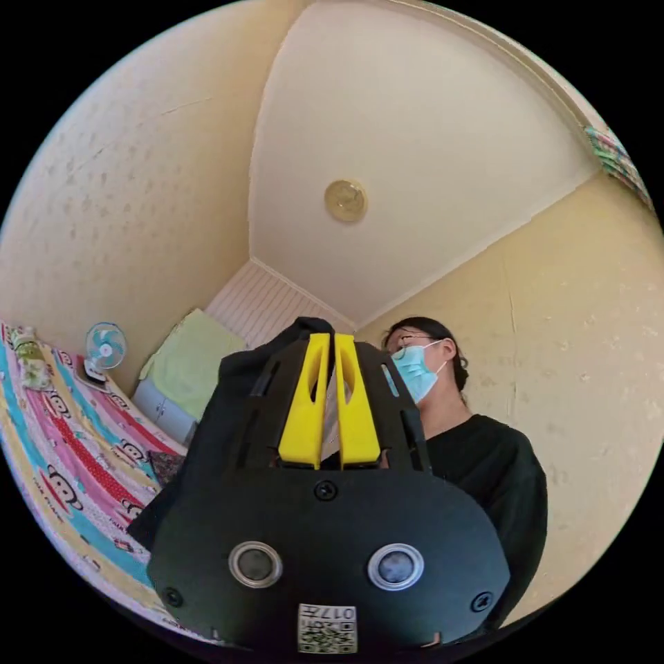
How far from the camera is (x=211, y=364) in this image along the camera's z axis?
2095 millimetres

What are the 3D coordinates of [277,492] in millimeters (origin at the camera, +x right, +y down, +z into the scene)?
(-17, 45, 45)

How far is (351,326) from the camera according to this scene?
3.067 meters

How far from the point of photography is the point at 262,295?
109.90 inches

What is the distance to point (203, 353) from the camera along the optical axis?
6.805 feet

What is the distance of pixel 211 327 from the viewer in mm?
2229

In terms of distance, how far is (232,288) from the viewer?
104.38 inches

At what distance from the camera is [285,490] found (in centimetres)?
4.6

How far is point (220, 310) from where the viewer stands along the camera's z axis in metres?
2.507

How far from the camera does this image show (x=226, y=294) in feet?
8.511
